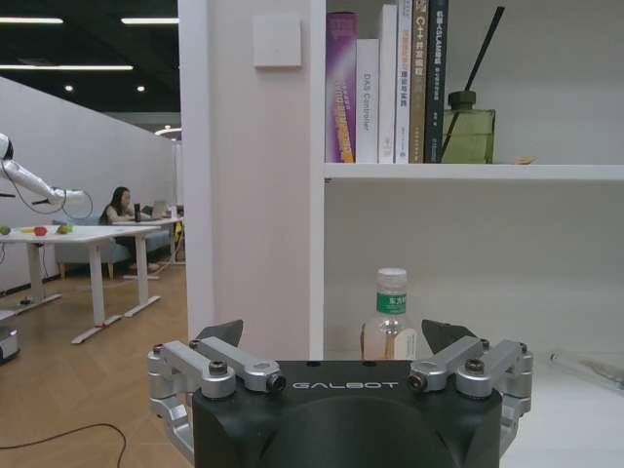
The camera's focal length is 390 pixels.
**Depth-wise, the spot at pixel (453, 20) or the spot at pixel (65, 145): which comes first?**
spot at pixel (453, 20)

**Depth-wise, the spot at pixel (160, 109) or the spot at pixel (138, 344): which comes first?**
spot at pixel (138, 344)

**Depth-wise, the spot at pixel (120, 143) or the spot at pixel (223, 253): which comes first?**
spot at pixel (223, 253)

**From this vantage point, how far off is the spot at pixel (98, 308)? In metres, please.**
2.93

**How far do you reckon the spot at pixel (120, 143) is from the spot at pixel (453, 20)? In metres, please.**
5.24

